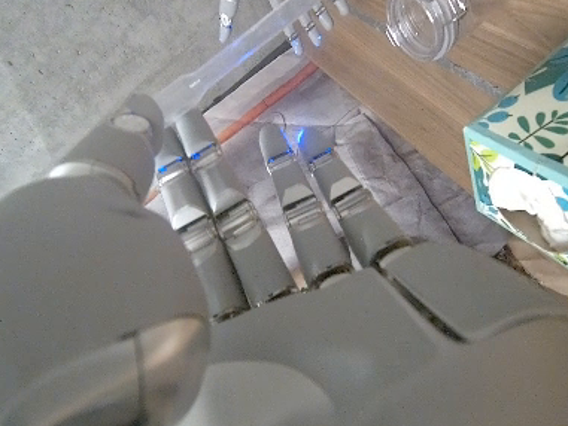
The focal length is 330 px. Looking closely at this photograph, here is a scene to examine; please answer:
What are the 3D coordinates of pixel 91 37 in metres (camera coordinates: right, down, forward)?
(-0.454, -0.379, 0.768)

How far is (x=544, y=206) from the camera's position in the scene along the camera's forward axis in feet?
0.781

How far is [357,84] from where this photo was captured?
751 mm

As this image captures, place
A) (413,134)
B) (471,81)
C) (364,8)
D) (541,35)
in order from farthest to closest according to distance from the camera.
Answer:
(413,134) → (364,8) → (471,81) → (541,35)

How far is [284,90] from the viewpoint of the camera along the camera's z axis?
938mm

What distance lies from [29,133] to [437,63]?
0.933 m

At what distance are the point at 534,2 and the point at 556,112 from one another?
0.442ft

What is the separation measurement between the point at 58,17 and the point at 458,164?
86.5 cm

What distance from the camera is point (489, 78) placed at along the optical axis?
406 mm

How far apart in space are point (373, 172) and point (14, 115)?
0.857 meters

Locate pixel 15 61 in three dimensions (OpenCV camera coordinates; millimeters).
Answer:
(-597, -309, 719)

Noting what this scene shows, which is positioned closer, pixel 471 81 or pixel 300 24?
pixel 471 81

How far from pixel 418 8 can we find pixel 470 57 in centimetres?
15.2

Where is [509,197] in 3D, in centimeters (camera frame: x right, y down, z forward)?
(17.3, -1.1, 26.3)

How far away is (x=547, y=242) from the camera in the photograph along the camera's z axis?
11.08 inches

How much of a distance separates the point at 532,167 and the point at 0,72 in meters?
0.969

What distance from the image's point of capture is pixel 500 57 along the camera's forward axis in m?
0.372

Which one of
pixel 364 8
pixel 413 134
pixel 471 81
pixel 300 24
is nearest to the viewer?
pixel 471 81

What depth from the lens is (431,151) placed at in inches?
25.50

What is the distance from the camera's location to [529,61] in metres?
0.345

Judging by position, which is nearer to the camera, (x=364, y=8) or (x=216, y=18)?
(x=364, y=8)

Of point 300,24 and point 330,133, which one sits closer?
point 300,24

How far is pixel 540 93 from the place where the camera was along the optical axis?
245mm
